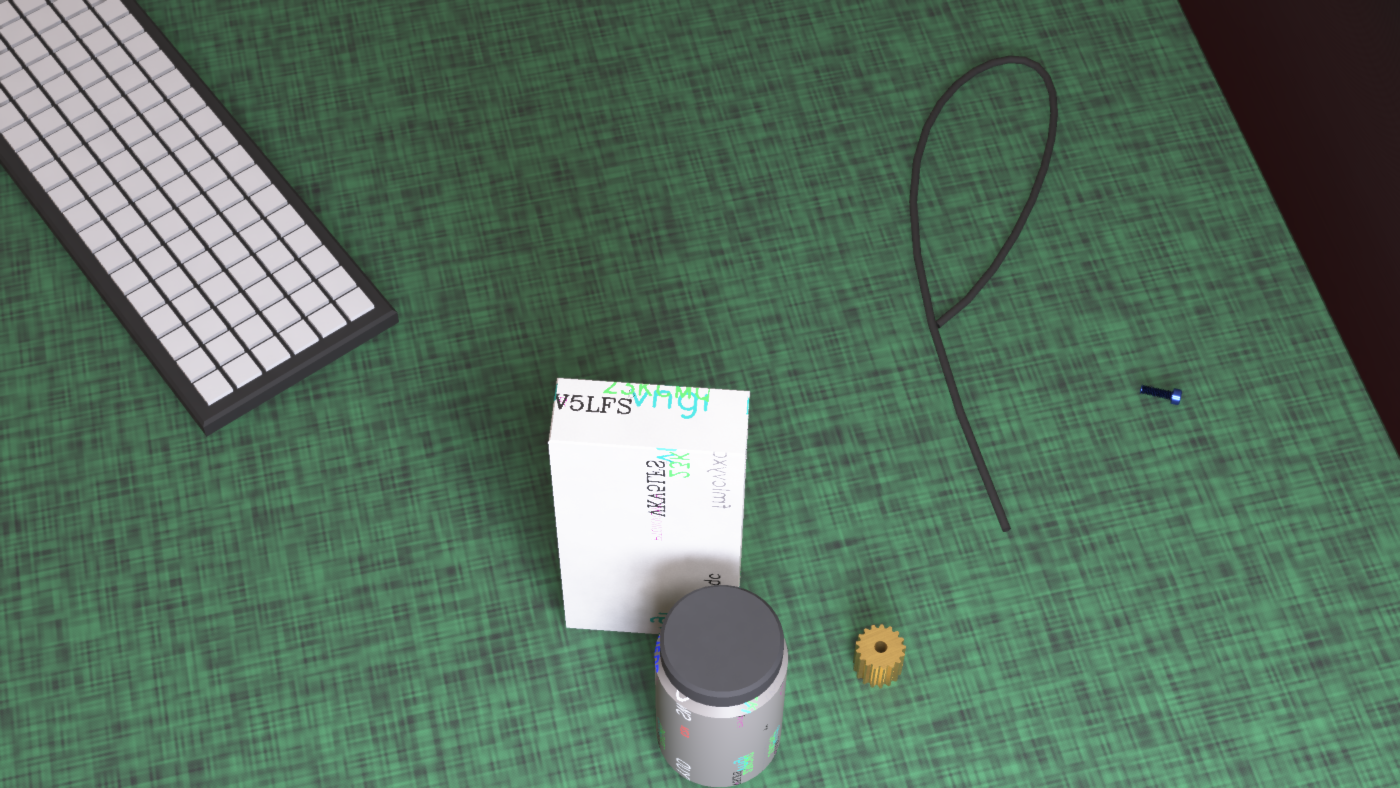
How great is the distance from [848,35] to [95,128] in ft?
1.557

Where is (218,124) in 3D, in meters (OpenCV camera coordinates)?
(-0.295, -0.165, 1.351)

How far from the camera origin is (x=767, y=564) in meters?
1.209

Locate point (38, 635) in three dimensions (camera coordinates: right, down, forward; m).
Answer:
(-0.355, 0.130, 1.182)

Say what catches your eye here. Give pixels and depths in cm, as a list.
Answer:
- jar (720, 685): 104.7 cm
- bolt (1163, 393): 126.3 cm

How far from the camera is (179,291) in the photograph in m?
1.283

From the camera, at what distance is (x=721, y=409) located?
3.392ft

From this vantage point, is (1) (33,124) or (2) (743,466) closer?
(2) (743,466)

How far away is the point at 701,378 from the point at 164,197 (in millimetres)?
342

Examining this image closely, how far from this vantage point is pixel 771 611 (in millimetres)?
1069

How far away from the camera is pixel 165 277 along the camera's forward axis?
128.8 cm

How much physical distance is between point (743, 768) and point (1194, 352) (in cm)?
38.1

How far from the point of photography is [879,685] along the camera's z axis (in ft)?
3.832

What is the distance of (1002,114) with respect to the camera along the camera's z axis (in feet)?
4.532

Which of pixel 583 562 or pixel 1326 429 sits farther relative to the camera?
pixel 1326 429

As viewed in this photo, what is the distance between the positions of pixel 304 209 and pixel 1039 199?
0.445 metres

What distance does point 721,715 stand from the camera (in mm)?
1060
